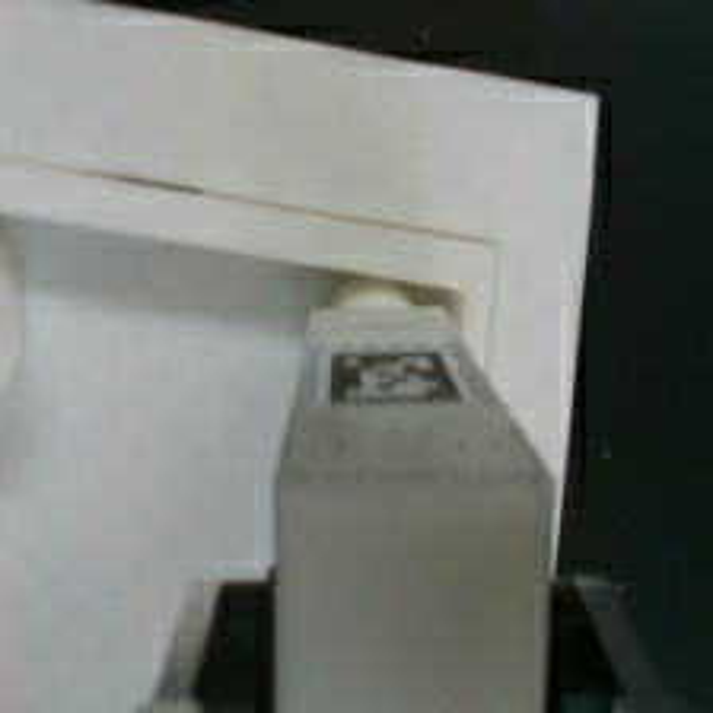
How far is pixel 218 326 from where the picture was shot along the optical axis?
0.14 m

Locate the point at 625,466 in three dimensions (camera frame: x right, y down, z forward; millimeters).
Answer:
(82, 20, 156)

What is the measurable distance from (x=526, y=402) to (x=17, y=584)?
15.0 centimetres

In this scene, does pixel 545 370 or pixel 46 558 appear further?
pixel 46 558

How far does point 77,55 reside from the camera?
11.1 centimetres

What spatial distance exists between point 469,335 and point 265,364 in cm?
6.0

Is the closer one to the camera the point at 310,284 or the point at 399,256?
the point at 399,256

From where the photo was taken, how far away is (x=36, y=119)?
0.11 metres

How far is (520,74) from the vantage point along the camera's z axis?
141mm

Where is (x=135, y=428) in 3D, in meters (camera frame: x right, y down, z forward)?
(-0.066, 0.013, 0.146)

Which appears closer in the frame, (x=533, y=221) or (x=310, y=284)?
(x=533, y=221)

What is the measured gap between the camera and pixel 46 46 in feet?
0.36

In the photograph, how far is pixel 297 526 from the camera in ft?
0.19

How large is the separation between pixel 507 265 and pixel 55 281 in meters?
0.12

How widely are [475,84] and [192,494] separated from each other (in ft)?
0.33

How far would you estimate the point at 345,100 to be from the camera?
11.4 cm

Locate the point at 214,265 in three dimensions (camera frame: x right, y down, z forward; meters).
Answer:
(-0.041, -0.014, 0.142)

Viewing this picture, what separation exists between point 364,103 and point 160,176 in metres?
0.05

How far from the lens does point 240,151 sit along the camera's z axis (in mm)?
115

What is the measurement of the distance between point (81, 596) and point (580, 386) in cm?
15.5

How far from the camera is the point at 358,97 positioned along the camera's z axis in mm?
114
